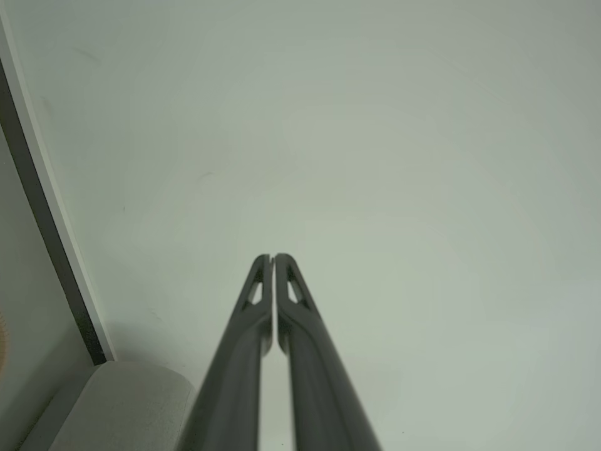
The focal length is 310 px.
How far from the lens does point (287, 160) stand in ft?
1.798

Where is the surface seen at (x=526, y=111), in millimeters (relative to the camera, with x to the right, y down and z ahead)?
(365, -186, 525)

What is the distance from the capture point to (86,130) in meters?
0.497

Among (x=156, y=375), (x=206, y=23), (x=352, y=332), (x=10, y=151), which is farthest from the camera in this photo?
(x=352, y=332)

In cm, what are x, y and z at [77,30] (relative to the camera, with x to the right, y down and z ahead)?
(-34.7, -30.6, 42.0)

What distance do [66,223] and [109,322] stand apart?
0.988 feet

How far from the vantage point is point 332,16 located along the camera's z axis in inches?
17.41

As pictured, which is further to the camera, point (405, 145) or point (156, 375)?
point (156, 375)

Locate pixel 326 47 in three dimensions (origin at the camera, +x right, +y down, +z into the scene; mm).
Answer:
(39, -270, 463)

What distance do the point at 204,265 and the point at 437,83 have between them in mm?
551

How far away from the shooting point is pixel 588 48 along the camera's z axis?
479mm

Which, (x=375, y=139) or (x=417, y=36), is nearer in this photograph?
(x=417, y=36)

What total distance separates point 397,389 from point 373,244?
502 millimetres

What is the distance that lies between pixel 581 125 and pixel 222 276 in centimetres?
71.3

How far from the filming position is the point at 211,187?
1.856 feet

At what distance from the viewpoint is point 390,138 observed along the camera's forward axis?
21.25 inches

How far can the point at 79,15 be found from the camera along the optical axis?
41.1 centimetres

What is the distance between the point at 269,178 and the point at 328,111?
0.155 metres

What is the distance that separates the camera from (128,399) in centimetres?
57.5

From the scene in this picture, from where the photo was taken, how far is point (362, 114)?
51.6 cm

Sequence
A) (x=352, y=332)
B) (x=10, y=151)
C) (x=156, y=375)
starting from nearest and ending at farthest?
(x=10, y=151) < (x=156, y=375) < (x=352, y=332)

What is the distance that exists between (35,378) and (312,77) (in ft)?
2.650
